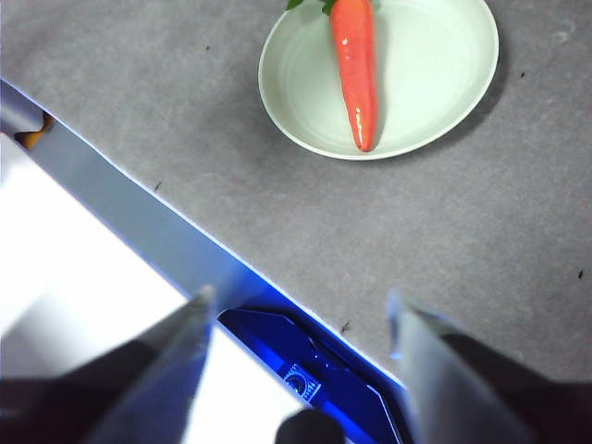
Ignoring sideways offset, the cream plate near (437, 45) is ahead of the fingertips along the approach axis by 27 cm.
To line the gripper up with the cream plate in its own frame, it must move 8 cm up.
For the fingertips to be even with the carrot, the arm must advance 27 cm.
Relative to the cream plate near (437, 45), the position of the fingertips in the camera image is lower.
